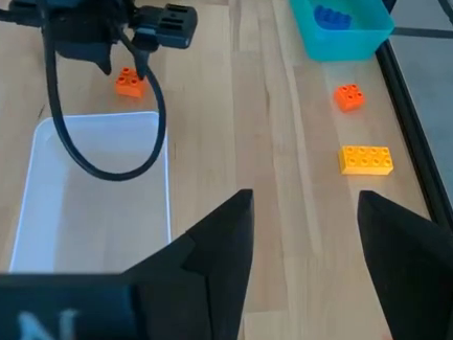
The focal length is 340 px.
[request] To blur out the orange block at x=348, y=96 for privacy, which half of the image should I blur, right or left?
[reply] right
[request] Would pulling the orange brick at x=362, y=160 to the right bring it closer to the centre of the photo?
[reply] no
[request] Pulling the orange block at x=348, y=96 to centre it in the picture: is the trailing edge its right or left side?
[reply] right
